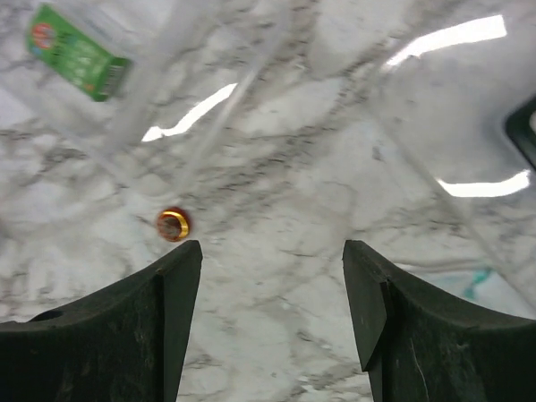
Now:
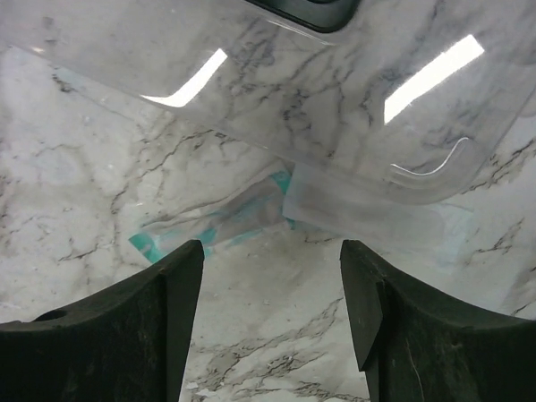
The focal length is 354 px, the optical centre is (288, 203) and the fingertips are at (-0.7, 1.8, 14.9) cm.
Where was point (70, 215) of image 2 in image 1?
[314, 227]
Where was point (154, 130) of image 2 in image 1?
[414, 206]
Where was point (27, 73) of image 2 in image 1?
[359, 138]
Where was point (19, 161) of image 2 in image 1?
[309, 180]
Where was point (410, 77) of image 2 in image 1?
out of view
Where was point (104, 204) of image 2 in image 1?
[344, 231]
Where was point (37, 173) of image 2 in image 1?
[314, 192]
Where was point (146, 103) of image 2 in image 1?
[423, 189]
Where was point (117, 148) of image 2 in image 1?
[381, 204]
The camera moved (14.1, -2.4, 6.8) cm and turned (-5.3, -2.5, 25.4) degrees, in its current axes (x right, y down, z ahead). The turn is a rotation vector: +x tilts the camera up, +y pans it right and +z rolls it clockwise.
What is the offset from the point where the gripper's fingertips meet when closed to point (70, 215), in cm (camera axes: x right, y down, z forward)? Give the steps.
In image 1: (314, 227)
Lens distortion: small
With the camera's turn undone = (314, 227) rotated by (5.3, 2.5, -25.4) degrees = (330, 178)
Parallax in x = 330 - 70 = 260 px
Pixels from centre = 330 - 288 = 42 px
Depth = (focal length × move right - pixels from centre × move ahead) / parallax = (354 × 14.1 - 42 × 6.8) / 260 = (4991.4 - 285.6) / 260 = 4705.8 / 260 = 18.1 cm
Right of the camera ≈ -11.3 cm
Down from the camera ≈ 0.6 cm
From the fingertips = (right, down, depth) - fingertips = (-11.3, 0.6, 18.1) - (-0.7, 1.8, 14.9) = (-10.6, -1.2, 3.2) cm
Between the fingers? no
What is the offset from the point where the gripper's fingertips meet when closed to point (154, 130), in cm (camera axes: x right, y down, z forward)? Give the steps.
In image 1: (414, 206)
Lens distortion: small
With the camera's turn undone = (414, 206) rotated by (5.3, 2.5, -25.4) degrees = (414, 115)
Parallax in x = 414 - 154 = 260 px
Pixels from centre = 414 - 288 = 126 px
Depth = (focal length × move right - pixels from centre × move ahead) / parallax = (354 × 14.1 - 126 × 6.8) / 260 = (4991.4 - 856.8) / 260 = 4134.6 / 260 = 15.9 cm
Right of the camera = (x - centre x) × depth / focal length = (154 - 288) × 15.9 / 354 = -6.0 cm
Down from the camera = (y - centre y) × depth / focal length = (130 - 203) × 15.9 / 354 = -3.3 cm
From the fingertips = (right, down, depth) - fingertips = (-6.0, -3.3, 15.9) - (-0.7, 1.8, 14.9) = (-5.3, -5.1, 1.0) cm
Between the fingers? no
